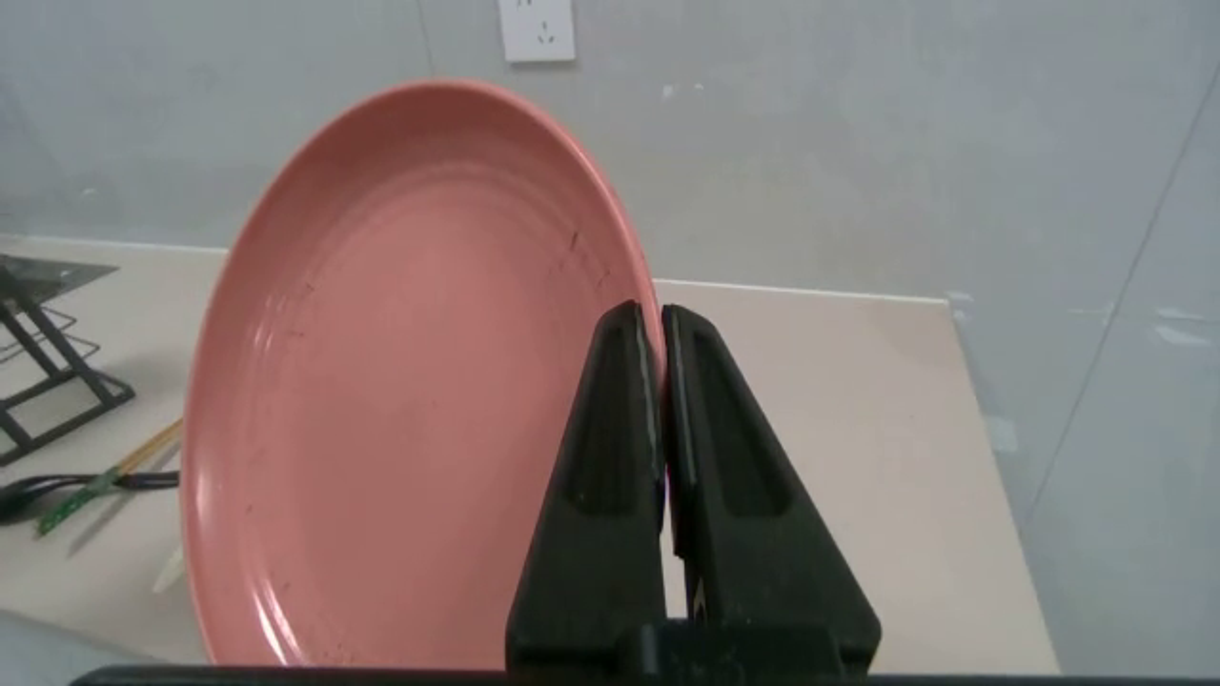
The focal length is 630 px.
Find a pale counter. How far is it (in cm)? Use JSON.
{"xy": [860, 420], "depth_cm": 60.6}
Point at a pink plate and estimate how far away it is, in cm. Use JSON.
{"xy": [382, 382], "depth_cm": 18.1}
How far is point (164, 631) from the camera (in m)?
0.465
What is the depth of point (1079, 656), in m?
0.933
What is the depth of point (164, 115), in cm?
88.6
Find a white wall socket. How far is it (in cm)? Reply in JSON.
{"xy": [540, 29], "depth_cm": 67.9}
